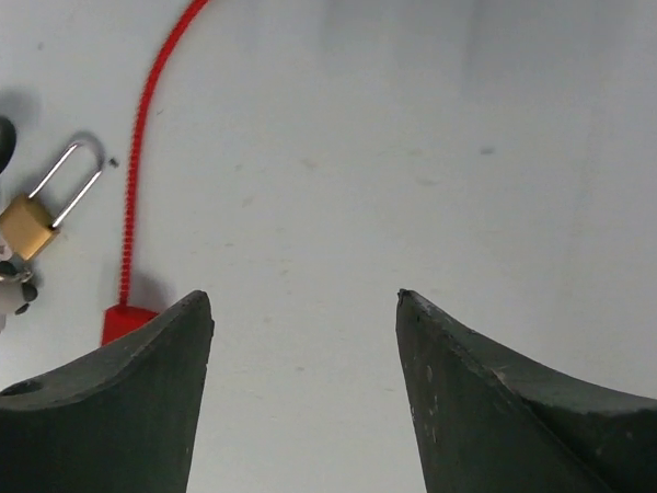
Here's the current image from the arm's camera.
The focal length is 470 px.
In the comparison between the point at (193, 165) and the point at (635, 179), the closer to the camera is the point at (635, 179).
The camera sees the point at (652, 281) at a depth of 202 mm.
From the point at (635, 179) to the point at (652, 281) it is 43 mm.
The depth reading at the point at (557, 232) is 206 mm.
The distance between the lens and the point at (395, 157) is 214 mm.
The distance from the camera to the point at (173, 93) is 231 mm.
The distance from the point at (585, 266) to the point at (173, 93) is 207 mm.
